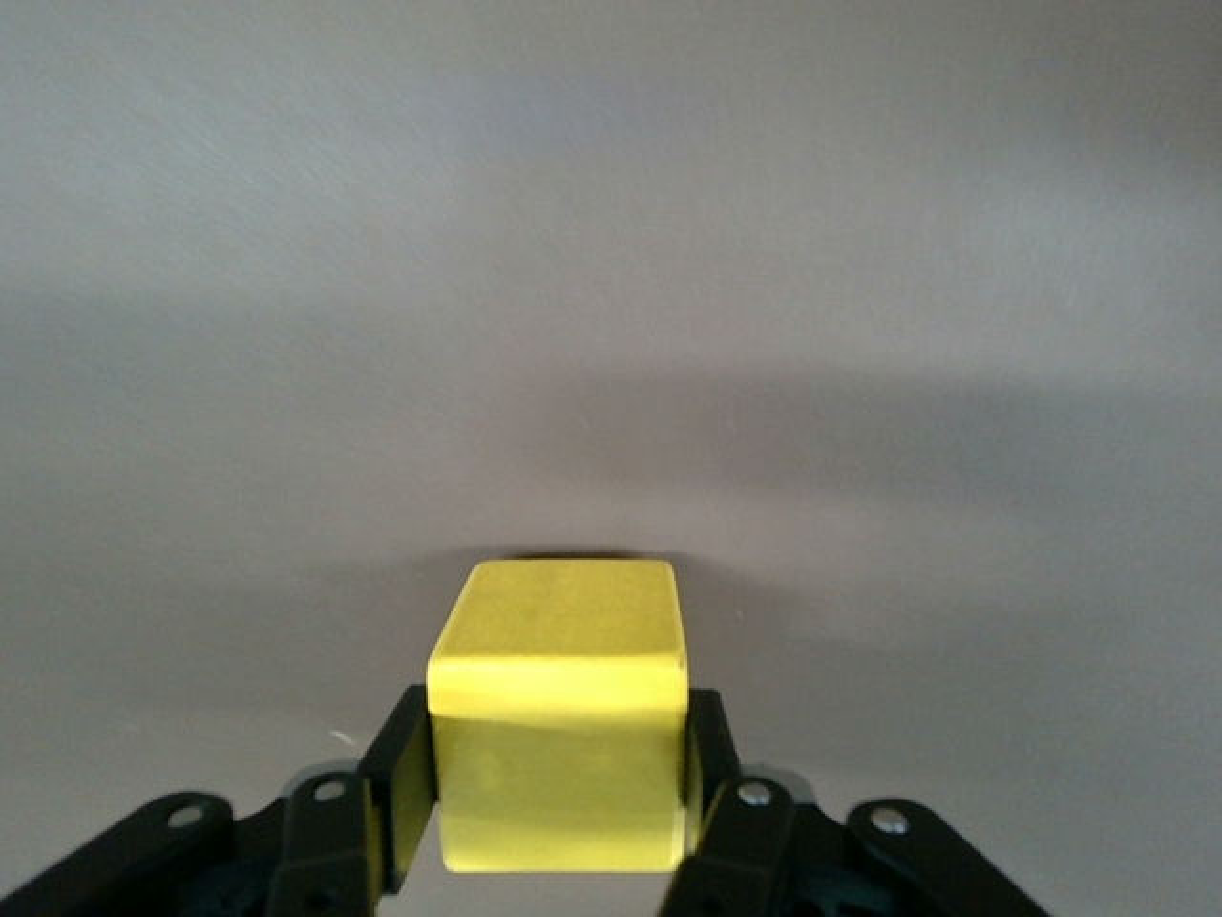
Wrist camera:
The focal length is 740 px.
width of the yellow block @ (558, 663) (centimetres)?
4.7 cm
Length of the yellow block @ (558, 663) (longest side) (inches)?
2.6 in
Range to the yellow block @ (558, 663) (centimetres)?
13.7 cm
